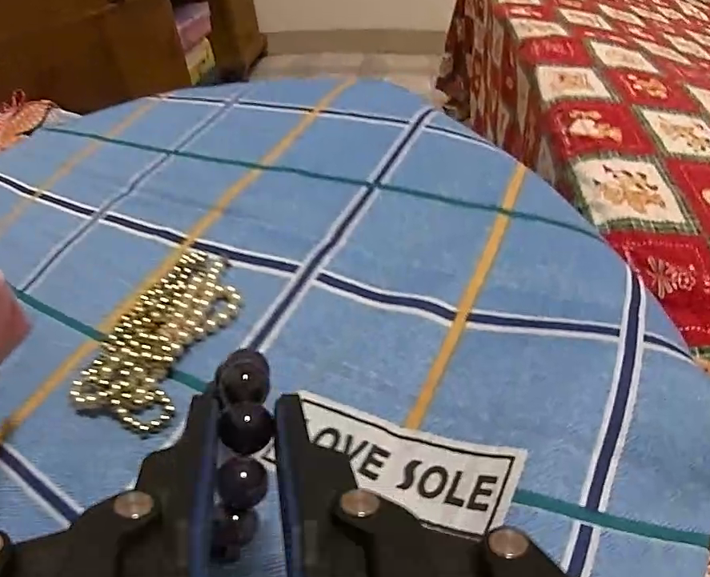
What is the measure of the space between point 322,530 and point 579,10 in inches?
33.43

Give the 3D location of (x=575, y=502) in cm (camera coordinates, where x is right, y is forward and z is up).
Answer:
(8.4, 15.3, -7.5)

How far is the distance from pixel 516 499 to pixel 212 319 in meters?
0.16

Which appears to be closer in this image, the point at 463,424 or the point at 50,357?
the point at 463,424

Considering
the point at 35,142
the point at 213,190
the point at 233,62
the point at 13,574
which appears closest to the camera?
the point at 13,574

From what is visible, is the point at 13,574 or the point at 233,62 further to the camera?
the point at 233,62

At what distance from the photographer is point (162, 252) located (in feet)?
0.87

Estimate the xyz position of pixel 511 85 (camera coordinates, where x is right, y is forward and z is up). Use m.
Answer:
(0.239, 0.646, 0.285)

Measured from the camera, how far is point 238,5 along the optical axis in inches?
67.71

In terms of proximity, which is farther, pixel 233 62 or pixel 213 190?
pixel 233 62

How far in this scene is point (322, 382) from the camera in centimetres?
20.5

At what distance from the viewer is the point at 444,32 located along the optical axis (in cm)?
196.8

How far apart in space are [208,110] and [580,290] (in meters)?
0.32

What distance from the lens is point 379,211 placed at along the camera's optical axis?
0.28 m

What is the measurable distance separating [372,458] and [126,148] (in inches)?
12.13

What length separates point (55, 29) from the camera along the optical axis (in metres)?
0.94

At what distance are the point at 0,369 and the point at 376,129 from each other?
11.29 inches

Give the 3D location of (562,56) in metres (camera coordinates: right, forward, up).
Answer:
(0.258, 0.495, 0.262)

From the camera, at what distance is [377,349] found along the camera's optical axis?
0.22 meters

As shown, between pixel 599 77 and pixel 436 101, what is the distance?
133.5 centimetres

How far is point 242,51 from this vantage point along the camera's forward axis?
1.83 meters

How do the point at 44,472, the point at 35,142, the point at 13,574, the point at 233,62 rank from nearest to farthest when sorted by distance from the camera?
the point at 13,574, the point at 44,472, the point at 35,142, the point at 233,62

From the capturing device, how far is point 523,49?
1.779 feet
